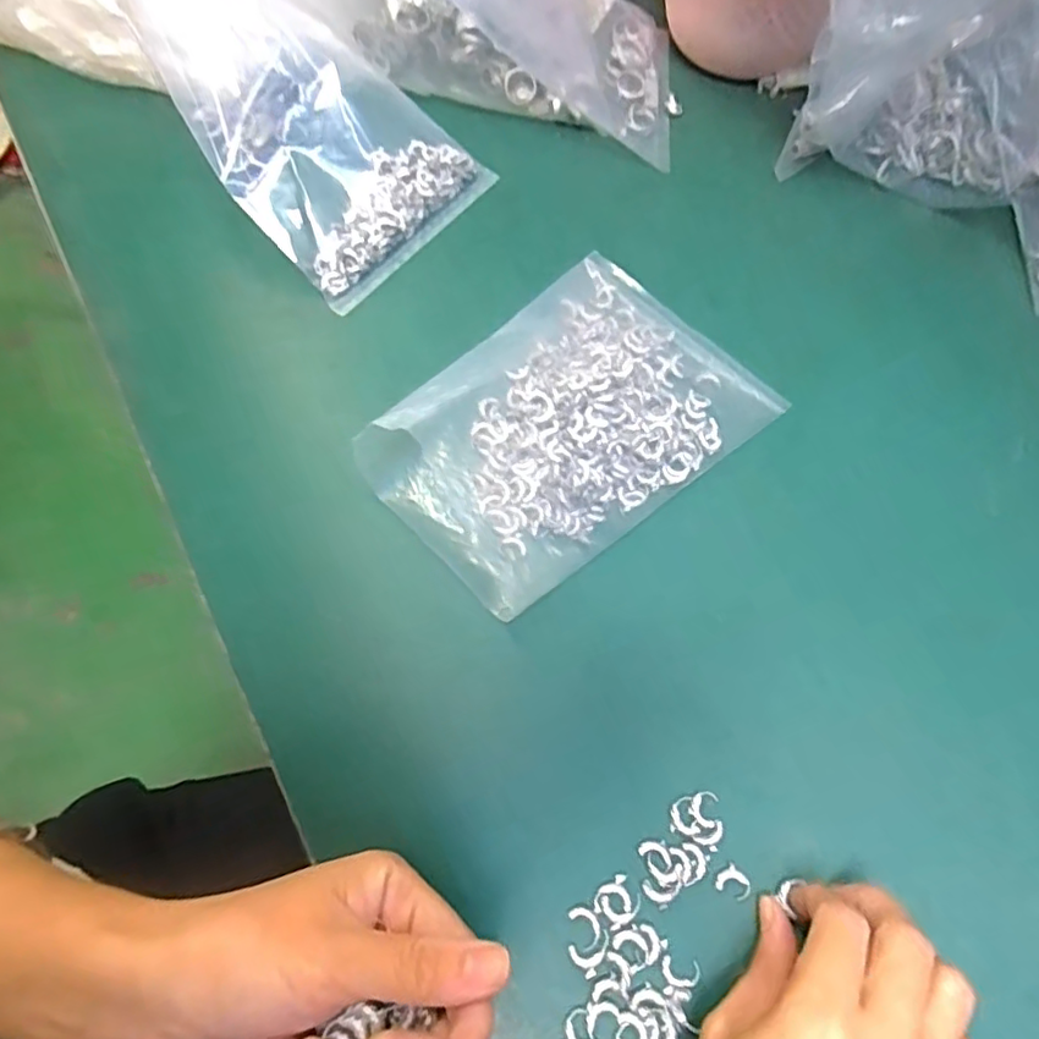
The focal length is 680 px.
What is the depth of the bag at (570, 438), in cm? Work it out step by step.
Endpoints: (421, 540), (696, 331)
True size: about 17.9 cm
Size in the image = sqrt((696 - 421)^2 + (540 - 331)^2) = 345 px
Distance = focal length * true size / size in the image = 680 * 17.9 / 345 = 35.3 cm
